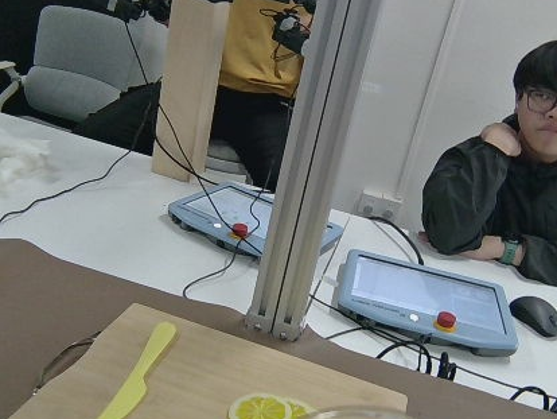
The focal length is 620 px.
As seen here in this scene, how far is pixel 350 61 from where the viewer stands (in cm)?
61.0

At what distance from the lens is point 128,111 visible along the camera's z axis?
162.7cm

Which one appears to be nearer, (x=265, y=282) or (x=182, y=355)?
(x=182, y=355)

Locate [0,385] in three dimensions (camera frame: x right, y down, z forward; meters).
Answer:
(-0.262, 0.167, 0.595)

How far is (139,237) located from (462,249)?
66.3cm

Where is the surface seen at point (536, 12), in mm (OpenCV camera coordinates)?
(966, -737, 2311)

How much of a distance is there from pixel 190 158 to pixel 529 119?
0.74 metres

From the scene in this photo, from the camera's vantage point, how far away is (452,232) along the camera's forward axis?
1.29 m

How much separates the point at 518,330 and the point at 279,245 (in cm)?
59.5

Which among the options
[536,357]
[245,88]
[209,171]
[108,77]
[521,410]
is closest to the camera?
[521,410]

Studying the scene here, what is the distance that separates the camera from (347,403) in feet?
2.07

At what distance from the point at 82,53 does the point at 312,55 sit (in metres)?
2.07

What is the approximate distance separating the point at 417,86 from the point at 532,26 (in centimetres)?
47.4

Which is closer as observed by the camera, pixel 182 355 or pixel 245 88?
pixel 182 355

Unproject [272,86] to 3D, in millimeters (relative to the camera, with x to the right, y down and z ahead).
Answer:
(-16, -335, 1711)

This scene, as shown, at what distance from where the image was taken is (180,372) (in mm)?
630

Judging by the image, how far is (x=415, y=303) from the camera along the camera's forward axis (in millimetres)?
1036

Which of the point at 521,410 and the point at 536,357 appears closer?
the point at 521,410

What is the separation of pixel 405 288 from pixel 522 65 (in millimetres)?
590

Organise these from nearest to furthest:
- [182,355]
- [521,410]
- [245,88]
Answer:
[182,355], [521,410], [245,88]

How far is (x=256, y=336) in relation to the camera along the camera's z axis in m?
0.72

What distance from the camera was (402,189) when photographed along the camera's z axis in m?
2.64

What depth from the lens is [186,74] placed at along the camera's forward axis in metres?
1.34
